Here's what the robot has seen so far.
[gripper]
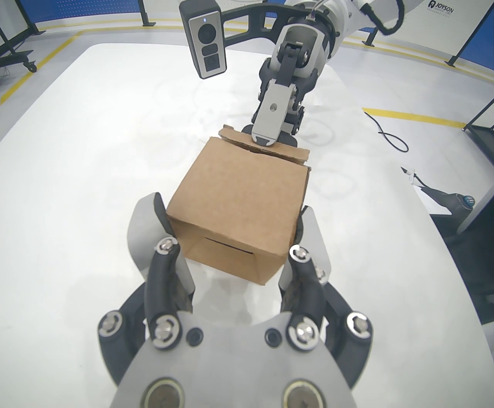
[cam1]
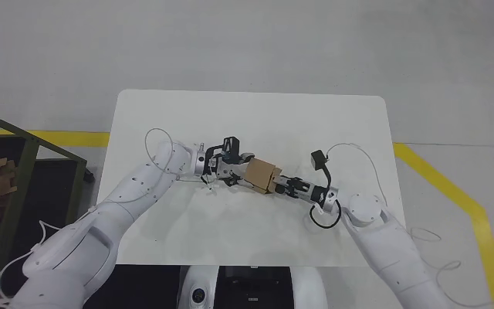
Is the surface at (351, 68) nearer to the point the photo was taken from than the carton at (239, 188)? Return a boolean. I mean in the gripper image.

False

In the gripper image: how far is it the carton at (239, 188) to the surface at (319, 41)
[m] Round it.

0.15

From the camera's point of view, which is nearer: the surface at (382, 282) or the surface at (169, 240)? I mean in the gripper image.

surface at (169, 240)

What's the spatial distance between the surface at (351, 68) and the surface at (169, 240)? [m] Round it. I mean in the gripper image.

2.66

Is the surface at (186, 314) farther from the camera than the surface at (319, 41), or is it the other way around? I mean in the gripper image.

surface at (319, 41)

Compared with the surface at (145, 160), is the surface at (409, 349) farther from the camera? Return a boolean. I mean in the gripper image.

False

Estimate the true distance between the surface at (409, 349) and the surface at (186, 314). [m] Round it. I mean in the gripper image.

0.21

